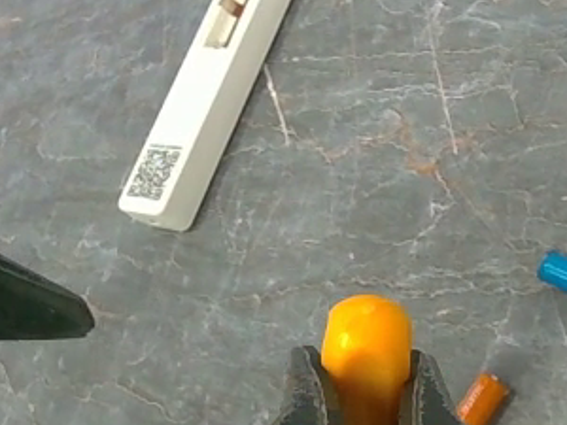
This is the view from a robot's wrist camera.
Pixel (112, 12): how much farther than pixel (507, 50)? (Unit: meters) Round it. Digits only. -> 0.22
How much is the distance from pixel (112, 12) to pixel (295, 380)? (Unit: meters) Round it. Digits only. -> 0.42
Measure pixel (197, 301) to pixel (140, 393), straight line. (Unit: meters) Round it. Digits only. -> 0.05
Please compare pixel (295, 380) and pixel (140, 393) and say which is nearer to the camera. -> pixel (295, 380)
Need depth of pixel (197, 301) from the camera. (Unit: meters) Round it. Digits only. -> 0.33
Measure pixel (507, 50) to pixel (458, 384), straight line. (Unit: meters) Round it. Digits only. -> 0.14
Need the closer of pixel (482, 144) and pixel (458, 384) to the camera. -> pixel (458, 384)
